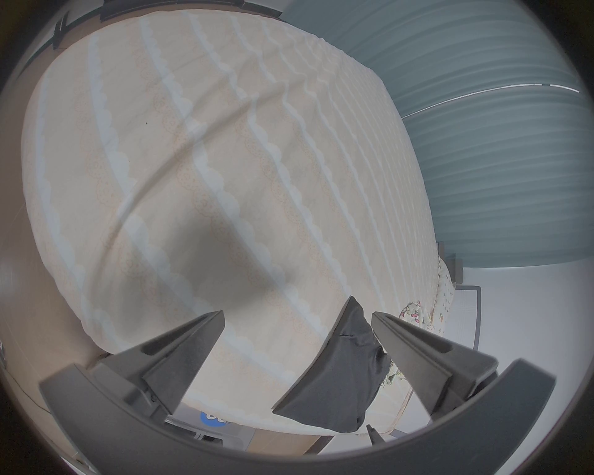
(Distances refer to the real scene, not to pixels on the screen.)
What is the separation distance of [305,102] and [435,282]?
4.675 feet

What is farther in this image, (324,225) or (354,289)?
(354,289)

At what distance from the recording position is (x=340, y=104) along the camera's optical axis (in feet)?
0.906

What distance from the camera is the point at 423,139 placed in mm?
970

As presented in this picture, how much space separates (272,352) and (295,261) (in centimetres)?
10.6

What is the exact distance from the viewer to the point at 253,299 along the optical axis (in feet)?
0.482

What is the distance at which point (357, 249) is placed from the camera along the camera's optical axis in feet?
0.858

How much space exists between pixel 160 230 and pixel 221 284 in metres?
0.067

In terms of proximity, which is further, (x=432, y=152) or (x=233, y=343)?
(x=432, y=152)

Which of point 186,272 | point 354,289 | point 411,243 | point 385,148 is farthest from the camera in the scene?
point 411,243

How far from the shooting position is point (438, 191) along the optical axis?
1.120m

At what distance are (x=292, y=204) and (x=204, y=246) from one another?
10.3cm

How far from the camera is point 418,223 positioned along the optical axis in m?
0.618

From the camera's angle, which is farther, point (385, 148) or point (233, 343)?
point (385, 148)

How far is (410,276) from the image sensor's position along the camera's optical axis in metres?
0.491

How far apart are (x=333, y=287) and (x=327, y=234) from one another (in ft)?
0.247

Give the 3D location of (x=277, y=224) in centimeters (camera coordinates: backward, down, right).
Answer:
(-16.8, -1.4, -1.9)

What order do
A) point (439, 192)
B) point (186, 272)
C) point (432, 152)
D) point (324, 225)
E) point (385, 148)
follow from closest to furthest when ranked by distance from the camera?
point (186, 272)
point (324, 225)
point (385, 148)
point (432, 152)
point (439, 192)

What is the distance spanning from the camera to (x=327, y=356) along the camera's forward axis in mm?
187

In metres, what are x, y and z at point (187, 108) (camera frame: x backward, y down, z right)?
(-0.106, -0.121, -0.102)

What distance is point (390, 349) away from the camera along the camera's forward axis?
63mm

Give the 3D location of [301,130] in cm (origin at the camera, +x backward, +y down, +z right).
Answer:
(-19.7, -14.8, 0.8)

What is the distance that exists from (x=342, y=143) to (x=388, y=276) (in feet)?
1.014
